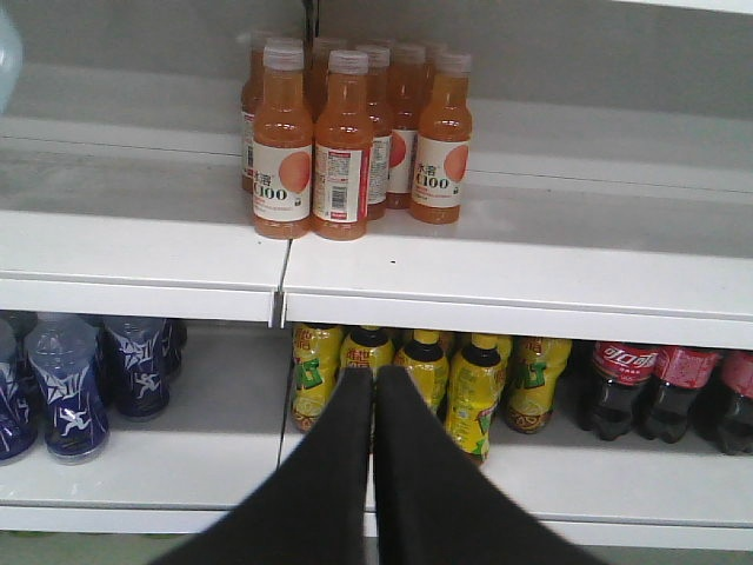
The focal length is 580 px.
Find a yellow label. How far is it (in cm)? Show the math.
Position in the image: (474, 389)
Edge pixels: (448, 401), (493, 410)
Size in the image = sqrt((493 - 448)^2 + (410 - 401)^2) = 46 px
True size ≈ 5.4 cm
Depth = focal length * true size / size in the image = 580 * 5.4 / 46 = 68.1 cm
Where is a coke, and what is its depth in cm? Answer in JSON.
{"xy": [620, 365], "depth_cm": 77.4}
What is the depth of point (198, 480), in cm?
71.3
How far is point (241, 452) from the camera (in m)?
0.756
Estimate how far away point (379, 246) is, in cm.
65.0
